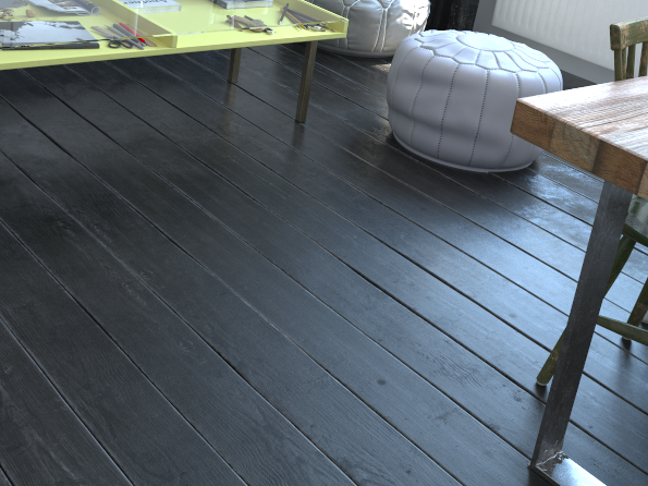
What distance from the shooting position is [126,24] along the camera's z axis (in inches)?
428

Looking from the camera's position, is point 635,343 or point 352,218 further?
point 352,218

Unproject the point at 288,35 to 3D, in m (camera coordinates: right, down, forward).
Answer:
(-0.12, -0.68, 3.11)

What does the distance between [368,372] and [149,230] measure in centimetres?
75

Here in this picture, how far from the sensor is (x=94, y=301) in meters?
2.21

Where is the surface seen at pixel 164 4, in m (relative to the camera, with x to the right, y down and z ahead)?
(-1.89, -2.80, 11.09)

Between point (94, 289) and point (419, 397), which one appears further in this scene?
point (94, 289)

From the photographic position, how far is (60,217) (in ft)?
8.30

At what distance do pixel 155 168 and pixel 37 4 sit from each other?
8869 millimetres

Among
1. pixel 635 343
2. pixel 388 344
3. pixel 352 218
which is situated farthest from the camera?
pixel 352 218

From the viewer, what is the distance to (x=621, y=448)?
2046 mm

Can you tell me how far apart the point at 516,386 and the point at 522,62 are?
139cm

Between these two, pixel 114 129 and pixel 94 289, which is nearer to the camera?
pixel 94 289

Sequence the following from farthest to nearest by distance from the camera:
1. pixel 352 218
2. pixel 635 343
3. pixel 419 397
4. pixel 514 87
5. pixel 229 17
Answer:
1. pixel 229 17
2. pixel 514 87
3. pixel 352 218
4. pixel 635 343
5. pixel 419 397

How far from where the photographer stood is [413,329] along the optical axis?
2320 millimetres

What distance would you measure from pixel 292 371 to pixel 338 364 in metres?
0.11

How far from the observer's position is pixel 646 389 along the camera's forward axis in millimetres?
2245

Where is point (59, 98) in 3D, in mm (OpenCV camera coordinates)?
(-916, -495, 3272)

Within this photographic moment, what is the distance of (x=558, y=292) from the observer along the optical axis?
2.58m

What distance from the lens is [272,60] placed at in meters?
4.01

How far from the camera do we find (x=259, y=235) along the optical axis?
8.57ft

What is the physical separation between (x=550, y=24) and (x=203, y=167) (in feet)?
7.22

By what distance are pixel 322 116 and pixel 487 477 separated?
1857mm
